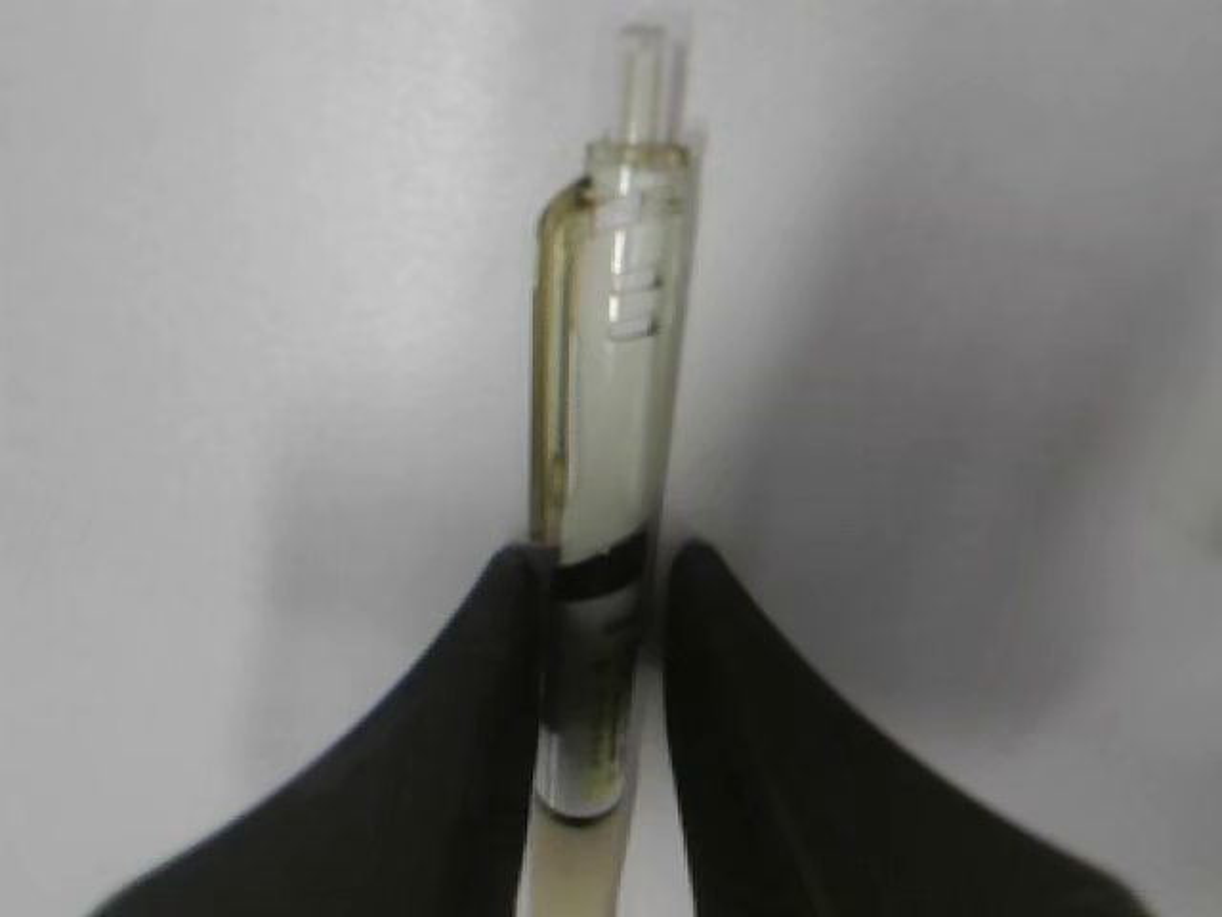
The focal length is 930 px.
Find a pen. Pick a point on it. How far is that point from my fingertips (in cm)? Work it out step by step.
Where the fingertips would meet: pixel (605, 619), depth: about 12.1 cm
Pen: pixel (615, 440), depth: about 10.1 cm
Ahead = object depth - fingertip depth = 10.1 - 12.1 = -2.0 cm
Right of the fingertips: about 0.1 cm
Down from the fingertips: about -2.4 cm
Straight-line distance = sqrt(ahead^2 + right^2 + down^2) = sqrt((-2.0)^2 + 0.1^2 + (-2.4)^2) = 3.1 cm
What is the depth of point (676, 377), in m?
0.10
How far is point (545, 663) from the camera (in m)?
0.11
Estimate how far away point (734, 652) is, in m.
0.09
